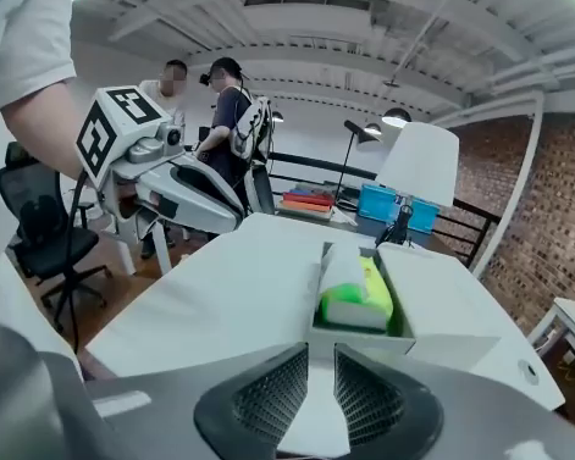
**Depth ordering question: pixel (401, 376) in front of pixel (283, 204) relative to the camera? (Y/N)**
Y

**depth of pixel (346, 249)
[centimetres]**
About 29.1 cm from the camera.

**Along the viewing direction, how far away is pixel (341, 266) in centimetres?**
25.3 cm or so.

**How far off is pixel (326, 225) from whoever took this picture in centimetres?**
69.3 cm.

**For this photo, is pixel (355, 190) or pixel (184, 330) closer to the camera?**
Pixel (184, 330) is in front.

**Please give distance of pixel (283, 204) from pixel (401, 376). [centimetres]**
72.3 cm or so.

